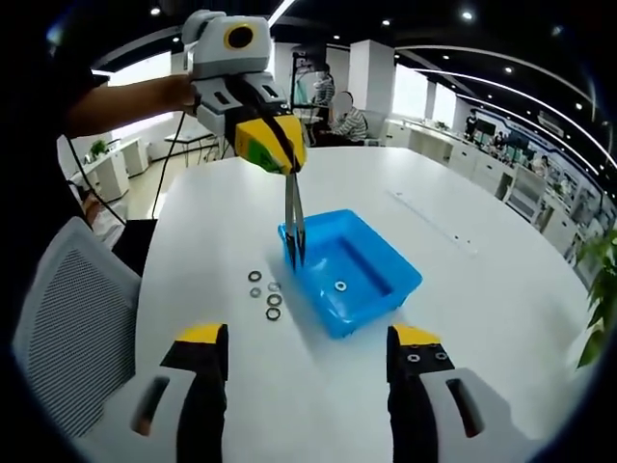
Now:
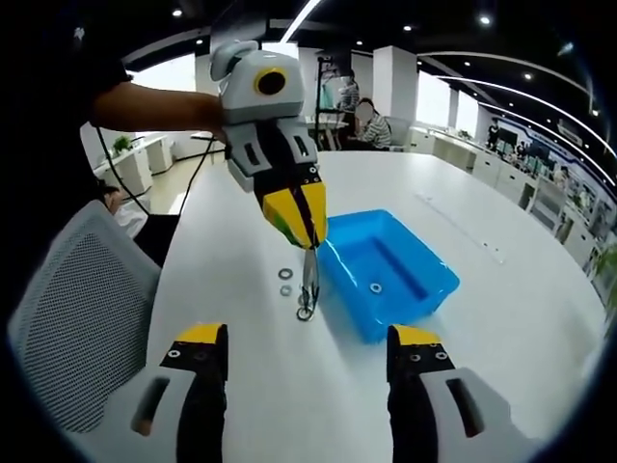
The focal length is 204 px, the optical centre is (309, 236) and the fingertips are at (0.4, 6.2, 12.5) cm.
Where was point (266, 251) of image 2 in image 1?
[237, 255]
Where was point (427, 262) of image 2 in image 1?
[391, 259]
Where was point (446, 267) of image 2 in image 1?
[408, 264]
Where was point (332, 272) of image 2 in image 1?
[299, 272]
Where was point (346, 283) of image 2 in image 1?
[312, 282]
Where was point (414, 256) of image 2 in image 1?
[378, 253]
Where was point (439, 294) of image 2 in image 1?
[403, 290]
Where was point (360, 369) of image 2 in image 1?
[329, 365]
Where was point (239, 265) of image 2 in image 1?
[212, 271]
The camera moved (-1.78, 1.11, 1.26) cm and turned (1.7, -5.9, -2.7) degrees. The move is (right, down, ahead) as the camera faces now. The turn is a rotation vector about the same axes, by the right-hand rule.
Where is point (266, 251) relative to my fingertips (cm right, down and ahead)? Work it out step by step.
Match in image 1: (237, 255)
Lens distortion: small
With the camera's turn undone = (237, 255) rotated by (-1.7, 5.9, 2.7) degrees = (259, 258)
Shift in x = 259 - 266 = -7 px, too small to triangulate
Depth ≈ 30.2 cm
Right of the camera ≈ -6.5 cm
Down from the camera ≈ 2.3 cm
Offset = (right, down, depth) - fingertips = (-6.5, 2.3, 30.2) - (0.4, 6.2, 12.5) = (-6.9, -3.9, 17.7) cm
Between the fingers? no
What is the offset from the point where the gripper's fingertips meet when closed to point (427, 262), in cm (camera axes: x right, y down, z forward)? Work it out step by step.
Match in image 1: (391, 259)
Lens distortion: too large to triangulate
Depth ≈ 22.6 cm
Right of the camera ≈ 15.0 cm
Down from the camera ≈ 3.4 cm
Offset = (right, down, depth) - fingertips = (15.0, 3.4, 22.6) - (0.4, 6.2, 12.5) = (14.6, -2.8, 10.1) cm
Between the fingers? no
